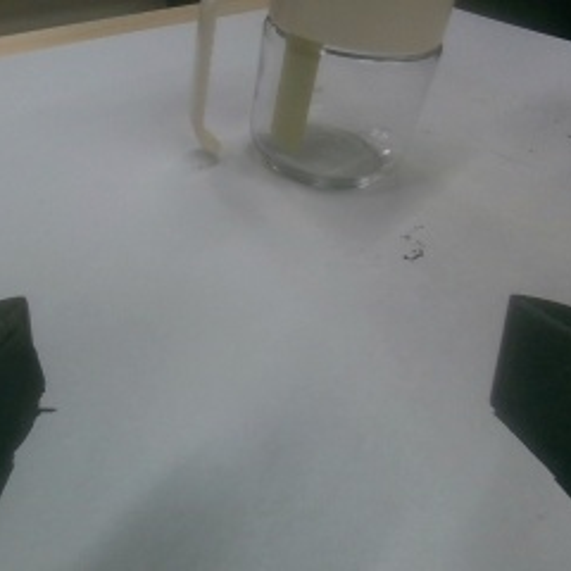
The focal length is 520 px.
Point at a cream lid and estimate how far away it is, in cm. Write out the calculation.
Location: (367, 27)
Edges: (279, 27), (443, 27)
Size in the image = 443 - 279 = 164 px
Physical size ~ 7.1 cm
Depth = focal length * physical size / size in the image = 520 * 7.1 / 164 = 22.5 cm
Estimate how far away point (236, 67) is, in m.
0.38
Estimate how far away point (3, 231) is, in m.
0.22
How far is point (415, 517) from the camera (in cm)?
14.6
